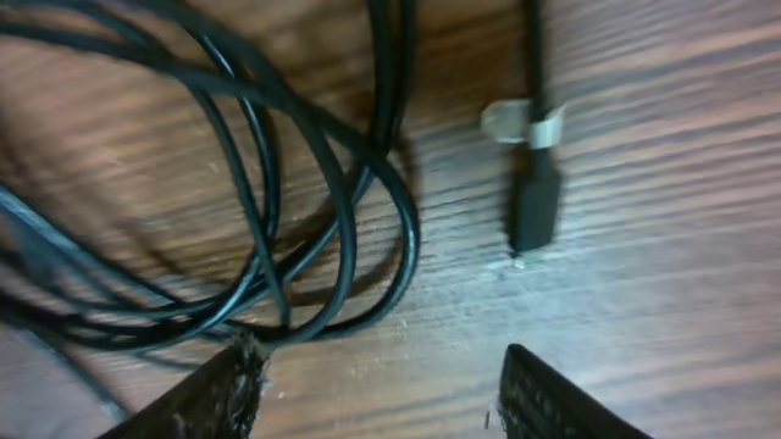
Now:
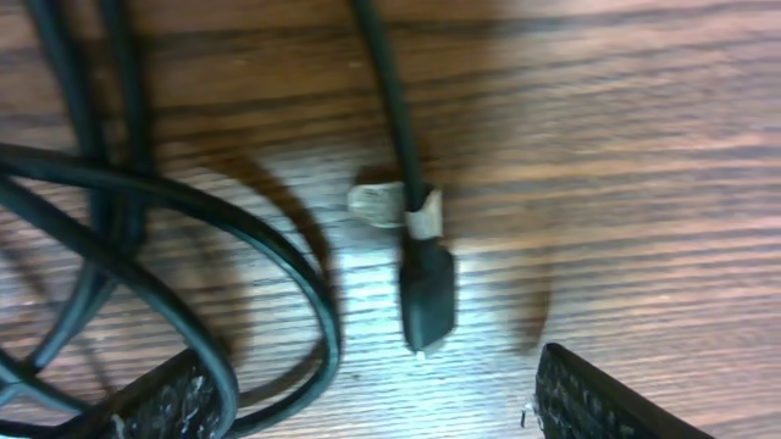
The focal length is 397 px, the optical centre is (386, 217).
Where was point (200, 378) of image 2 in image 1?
on the gripper
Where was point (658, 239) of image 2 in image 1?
out of view
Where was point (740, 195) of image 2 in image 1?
out of view
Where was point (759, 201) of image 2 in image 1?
out of view
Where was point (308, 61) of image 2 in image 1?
out of view
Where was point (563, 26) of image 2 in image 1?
out of view
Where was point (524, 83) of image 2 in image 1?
out of view
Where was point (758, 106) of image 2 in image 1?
out of view
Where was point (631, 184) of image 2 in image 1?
out of view
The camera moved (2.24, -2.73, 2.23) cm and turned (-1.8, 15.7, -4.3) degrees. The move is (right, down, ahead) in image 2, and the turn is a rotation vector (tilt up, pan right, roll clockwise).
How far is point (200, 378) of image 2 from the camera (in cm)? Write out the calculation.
Match in image 1: it moves with the camera, so can't triangulate
Depth by eye ≈ 7.9 cm
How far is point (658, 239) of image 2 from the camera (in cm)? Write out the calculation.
Match in image 1: out of view, so can't triangulate
Depth by eye ≈ 8.7 cm
